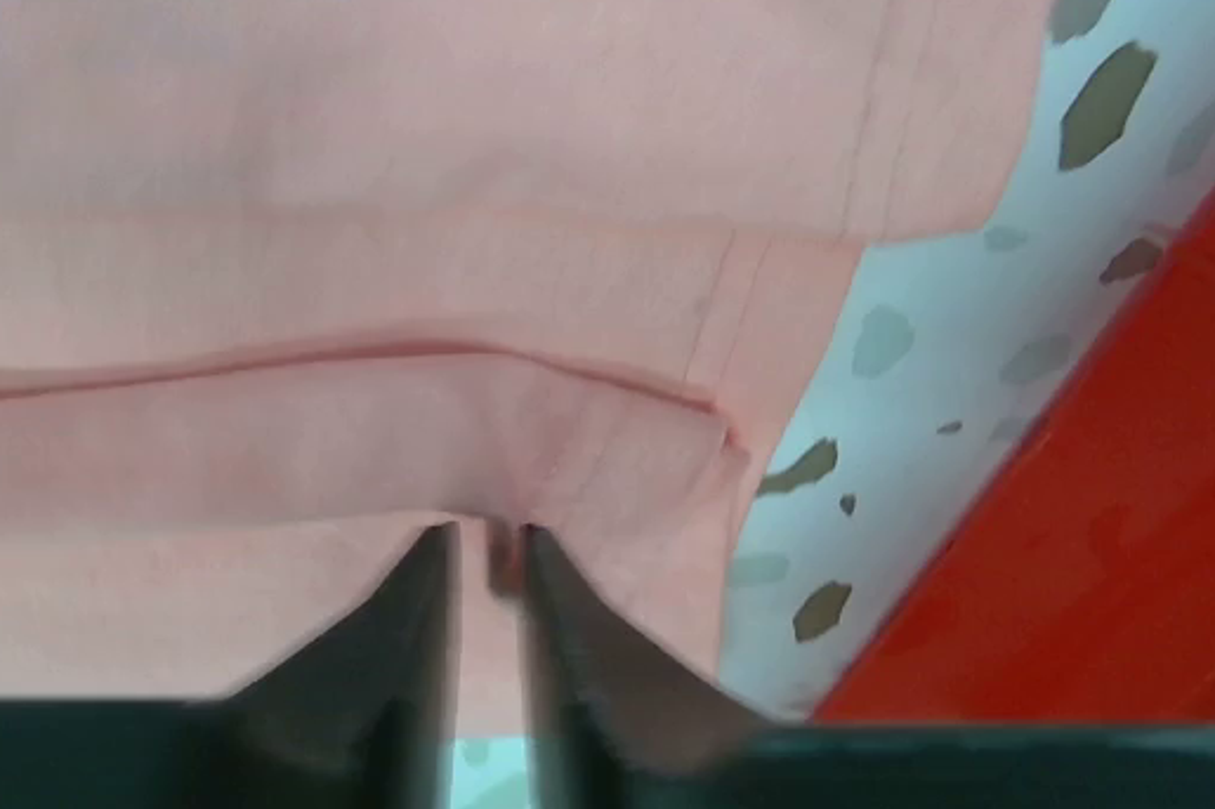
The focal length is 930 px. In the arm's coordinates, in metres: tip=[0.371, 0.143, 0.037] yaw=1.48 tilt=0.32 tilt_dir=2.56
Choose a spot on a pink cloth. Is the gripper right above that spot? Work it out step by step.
Pink cloth: at (220, 218)
Where the gripper would land: (468, 474)
Error right in the image ≈ -0.036 m
Error up in the image ≈ 0.049 m
Image right, in the arm's axes = (cos(yaw), sin(yaw)) = (cos(1.48), sin(1.48)) = (0.091, 0.996)
Image up, in the arm's axes = (-sin(yaw), cos(yaw)) = (-0.996, 0.091)
Move = error right × image right + error up × image up = -0.036 × (0.091, 0.996) + 0.049 × (-0.996, 0.091) = (-0.052, -0.031) m
Target = tip + move = (0.371, 0.143) + (-0.052, -0.031) = (0.319, 0.112) m
Distance to move = √((-0.052)² + (-0.031)²) = 0.061 m
Lined up (within 0.02 m)? 0.061 ≥ 0.02, so no
